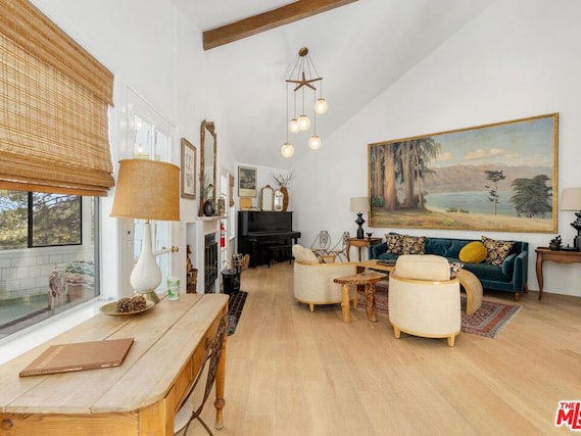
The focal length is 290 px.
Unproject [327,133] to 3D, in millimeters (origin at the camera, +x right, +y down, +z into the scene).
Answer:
(829, -1943, 6811)

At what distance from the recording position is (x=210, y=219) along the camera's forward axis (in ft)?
12.9

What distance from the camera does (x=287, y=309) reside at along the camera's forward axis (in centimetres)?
378

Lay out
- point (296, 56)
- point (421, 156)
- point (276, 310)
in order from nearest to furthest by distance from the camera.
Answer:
point (276, 310)
point (296, 56)
point (421, 156)

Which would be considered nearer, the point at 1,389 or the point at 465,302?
the point at 1,389

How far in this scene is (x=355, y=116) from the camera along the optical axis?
6.50m

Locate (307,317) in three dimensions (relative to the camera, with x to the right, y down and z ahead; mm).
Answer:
(200, 1184, 3534)

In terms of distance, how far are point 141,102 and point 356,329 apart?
9.61 ft

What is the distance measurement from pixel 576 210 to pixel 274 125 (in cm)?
483

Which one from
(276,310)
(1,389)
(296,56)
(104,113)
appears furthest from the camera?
(296,56)

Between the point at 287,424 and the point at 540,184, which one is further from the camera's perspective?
the point at 540,184

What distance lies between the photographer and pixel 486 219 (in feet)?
16.4

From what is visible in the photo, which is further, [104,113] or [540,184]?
[540,184]

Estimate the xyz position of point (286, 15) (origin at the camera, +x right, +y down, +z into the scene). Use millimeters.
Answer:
(-52, -2253, 3289)

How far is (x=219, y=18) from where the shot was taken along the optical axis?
330 centimetres

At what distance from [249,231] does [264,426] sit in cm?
497

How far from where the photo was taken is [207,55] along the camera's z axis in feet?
12.8

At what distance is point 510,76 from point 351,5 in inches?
109

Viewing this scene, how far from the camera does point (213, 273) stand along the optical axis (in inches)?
175

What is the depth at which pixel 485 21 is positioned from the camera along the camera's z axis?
4.96 m

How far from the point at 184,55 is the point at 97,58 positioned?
1.67 m

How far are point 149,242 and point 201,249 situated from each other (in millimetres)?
2200

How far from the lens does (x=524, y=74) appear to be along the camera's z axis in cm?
465
